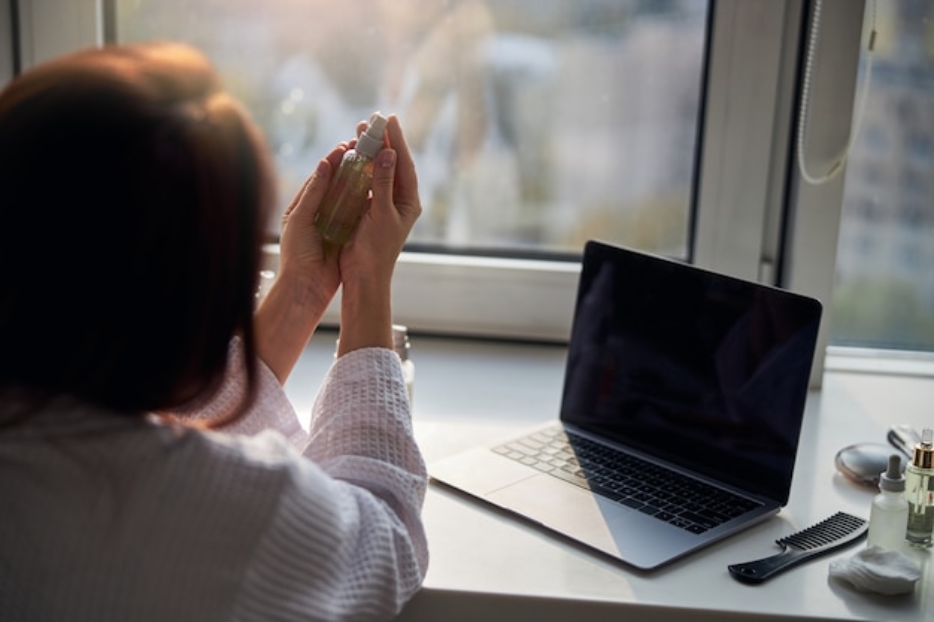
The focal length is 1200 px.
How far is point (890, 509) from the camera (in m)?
1.038
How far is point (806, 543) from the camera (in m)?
1.041
